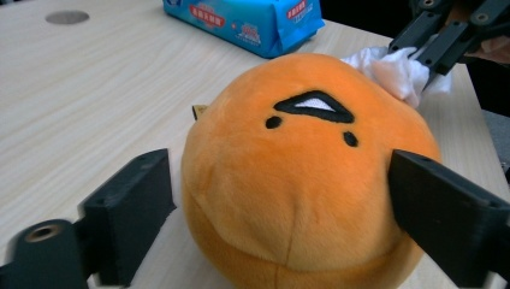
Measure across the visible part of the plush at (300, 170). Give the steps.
Real size ≈ 7.1 cm
Opposite edges: (182, 170), (387, 170)
Size in the image = 387 − 182 = 205 px
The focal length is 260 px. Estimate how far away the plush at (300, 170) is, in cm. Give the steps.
Distance from the camera = focal length × real size / size in the image = 260 × 7.1 / 205 = 9.0 cm
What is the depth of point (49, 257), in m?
0.050
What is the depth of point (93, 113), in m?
0.222
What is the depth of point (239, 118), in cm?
9.4
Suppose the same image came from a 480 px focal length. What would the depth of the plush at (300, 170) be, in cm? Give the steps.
Distance from the camera = focal length × real size / size in the image = 480 × 7.1 / 205 = 16.6 cm
